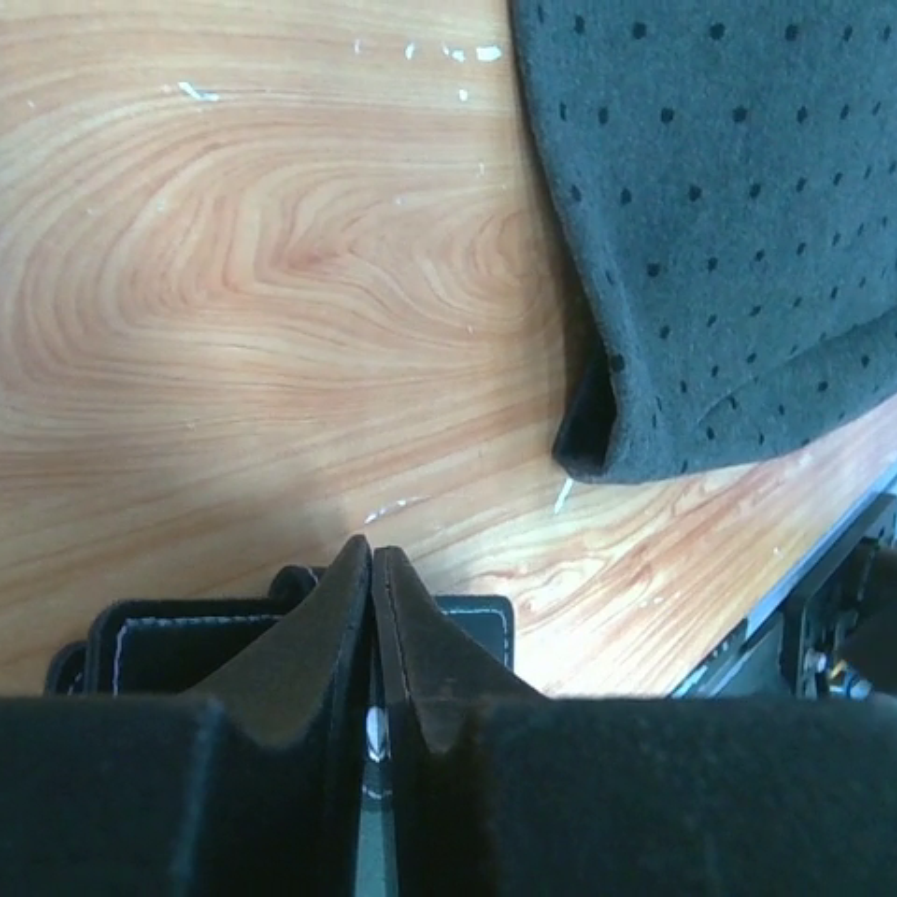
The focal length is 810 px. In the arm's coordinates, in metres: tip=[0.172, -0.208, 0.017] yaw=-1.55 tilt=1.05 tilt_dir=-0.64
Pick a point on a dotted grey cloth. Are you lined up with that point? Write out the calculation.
Dotted grey cloth: at (797, 148)
Spot straight below the gripper: (318, 544)
Offset right in the picture ≈ 0.150 m
Offset up in the picture ≈ 0.098 m
Picture right, in the arm's axes = (cos(yaw), sin(yaw)) = (cos(-1.55), sin(-1.55)) = (0.021, -1.000)
Picture up, in the arm's axes = (-sin(yaw), cos(yaw)) = (1.000, 0.021)
Move = offset right × picture right + offset up × picture up = 0.150 × (0.021, -1.000) + 0.098 × (1.000, 0.021) = (0.101, -0.148) m
New position = tip + move = (0.172, -0.208) + (0.101, -0.148) = (0.273, -0.356) m
Length of the move = √(0.101² + (-0.148)²) = 0.179 m
Lined up (within 0.02 m)? 0.179 ≥ 0.02, so no
